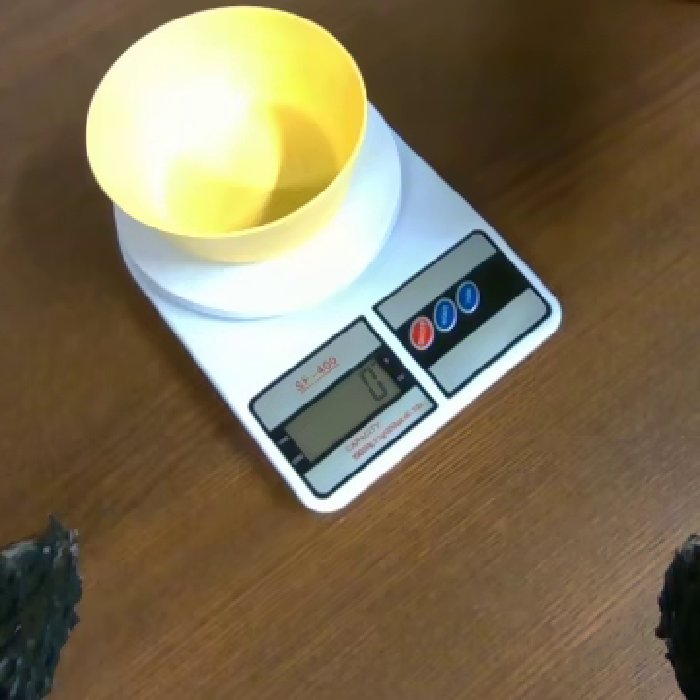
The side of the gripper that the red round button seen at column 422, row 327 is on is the right.
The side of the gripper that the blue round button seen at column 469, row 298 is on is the right.
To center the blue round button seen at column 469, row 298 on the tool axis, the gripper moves 43 mm to the right and 38 mm down.
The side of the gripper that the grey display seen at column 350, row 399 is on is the left.
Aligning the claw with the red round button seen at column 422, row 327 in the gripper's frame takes 20 mm to the right and 49 mm down.
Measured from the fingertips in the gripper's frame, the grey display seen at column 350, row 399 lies 13 mm to the left, 75 mm down and 179 mm forward.
